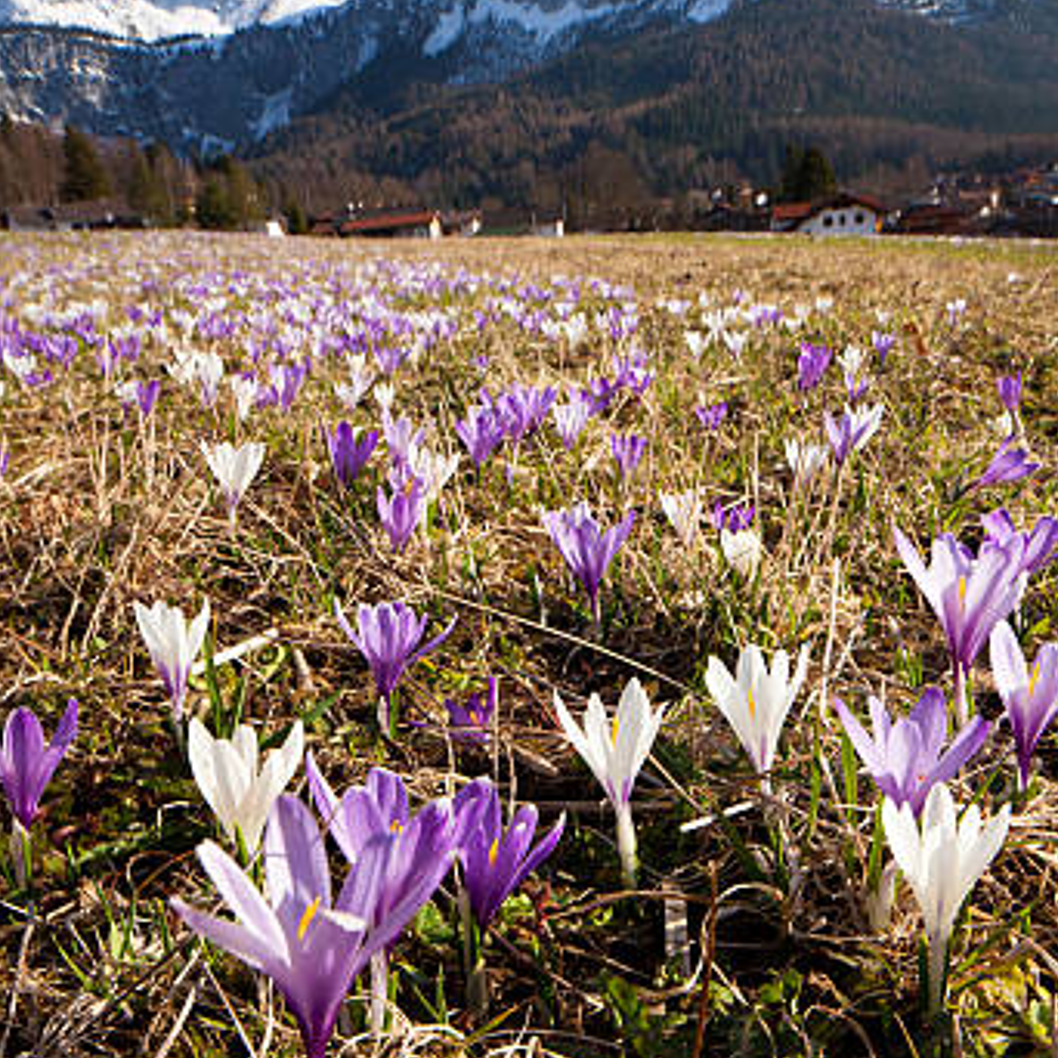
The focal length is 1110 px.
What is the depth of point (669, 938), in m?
0.39
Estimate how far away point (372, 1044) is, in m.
0.38
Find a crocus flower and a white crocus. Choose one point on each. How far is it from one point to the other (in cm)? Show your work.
Crocus flower: pixel (301, 932), depth ≈ 36.8 cm
White crocus: pixel (941, 864), depth ≈ 37.5 cm
Offset across the image ≈ 21.6 cm
Depth offset = 37.5 - 36.8 = 0.7 cm
Straight-line distance = √(offset across the image² + depth offset²) = √(21.6² + 0.7²) = 21.6 cm
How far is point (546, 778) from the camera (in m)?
0.40
